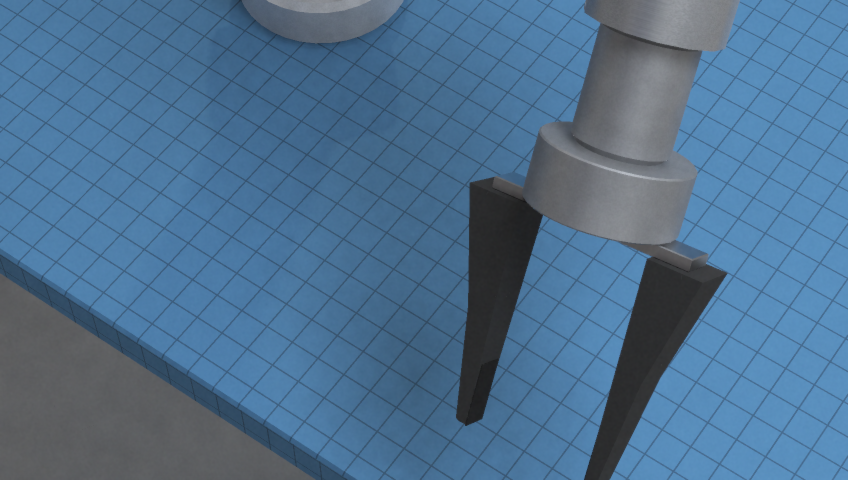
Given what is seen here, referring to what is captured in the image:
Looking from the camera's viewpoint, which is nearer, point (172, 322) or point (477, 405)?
point (477, 405)

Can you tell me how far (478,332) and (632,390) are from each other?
78mm

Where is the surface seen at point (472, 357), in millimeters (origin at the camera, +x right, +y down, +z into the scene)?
(22, 52, 840)

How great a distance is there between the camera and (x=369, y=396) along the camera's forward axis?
97.6 centimetres

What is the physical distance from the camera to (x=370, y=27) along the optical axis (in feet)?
3.620

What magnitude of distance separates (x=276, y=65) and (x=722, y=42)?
0.392 meters

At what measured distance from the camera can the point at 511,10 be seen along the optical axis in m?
1.120

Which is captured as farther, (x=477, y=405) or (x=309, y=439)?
(x=309, y=439)

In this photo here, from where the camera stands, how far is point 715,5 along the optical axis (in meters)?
0.751

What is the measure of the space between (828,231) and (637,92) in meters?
0.303

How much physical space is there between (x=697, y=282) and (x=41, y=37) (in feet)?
1.636

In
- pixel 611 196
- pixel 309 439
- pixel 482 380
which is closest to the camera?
pixel 611 196

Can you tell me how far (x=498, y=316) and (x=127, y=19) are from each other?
1.274 ft

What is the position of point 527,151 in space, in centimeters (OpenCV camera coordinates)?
(5.8, -5.0, 106.2)

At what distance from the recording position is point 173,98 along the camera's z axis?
1.085 meters

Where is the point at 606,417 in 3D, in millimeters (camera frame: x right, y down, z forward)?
(78, 76, 807)

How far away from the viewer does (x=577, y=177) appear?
76.9 cm

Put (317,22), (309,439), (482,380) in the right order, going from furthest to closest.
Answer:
(317,22) → (309,439) → (482,380)

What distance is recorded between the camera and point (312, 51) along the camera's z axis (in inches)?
43.44

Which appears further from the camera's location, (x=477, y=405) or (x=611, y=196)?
(x=477, y=405)

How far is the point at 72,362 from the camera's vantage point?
6.747 feet

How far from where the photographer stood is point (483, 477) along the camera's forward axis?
0.950 m
